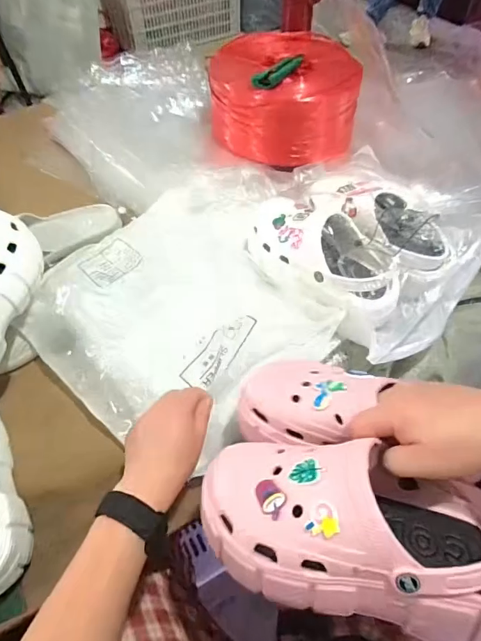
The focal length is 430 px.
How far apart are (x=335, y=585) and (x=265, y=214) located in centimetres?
46.1

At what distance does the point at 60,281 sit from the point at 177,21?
6.272 feet

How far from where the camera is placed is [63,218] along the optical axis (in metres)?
0.716

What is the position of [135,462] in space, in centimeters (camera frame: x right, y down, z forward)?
(-10.3, 13.9, 42.2)

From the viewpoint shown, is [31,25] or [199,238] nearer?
[199,238]

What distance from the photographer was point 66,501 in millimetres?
505

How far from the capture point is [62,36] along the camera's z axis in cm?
175.6

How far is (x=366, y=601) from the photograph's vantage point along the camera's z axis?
31.4 cm

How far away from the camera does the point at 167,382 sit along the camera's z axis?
1.797 ft

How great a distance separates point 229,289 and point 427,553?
39.0 cm

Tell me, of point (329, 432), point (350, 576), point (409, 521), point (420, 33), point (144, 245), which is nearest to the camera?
point (350, 576)

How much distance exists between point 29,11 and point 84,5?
0.710ft

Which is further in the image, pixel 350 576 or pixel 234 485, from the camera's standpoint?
pixel 234 485

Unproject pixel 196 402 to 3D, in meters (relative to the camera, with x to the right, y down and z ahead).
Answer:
(-0.047, 0.089, 0.466)

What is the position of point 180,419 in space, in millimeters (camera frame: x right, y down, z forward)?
(-62, 102, 441)

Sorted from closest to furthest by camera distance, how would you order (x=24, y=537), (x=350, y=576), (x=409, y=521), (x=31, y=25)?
(x=350, y=576)
(x=409, y=521)
(x=24, y=537)
(x=31, y=25)

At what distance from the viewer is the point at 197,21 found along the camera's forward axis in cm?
200.0

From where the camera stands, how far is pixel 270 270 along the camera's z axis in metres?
0.601

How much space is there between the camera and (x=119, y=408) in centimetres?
53.0

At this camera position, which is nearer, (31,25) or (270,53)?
(270,53)

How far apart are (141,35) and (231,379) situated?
6.558 ft

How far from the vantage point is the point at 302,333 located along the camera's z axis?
571mm

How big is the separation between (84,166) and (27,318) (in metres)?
0.353
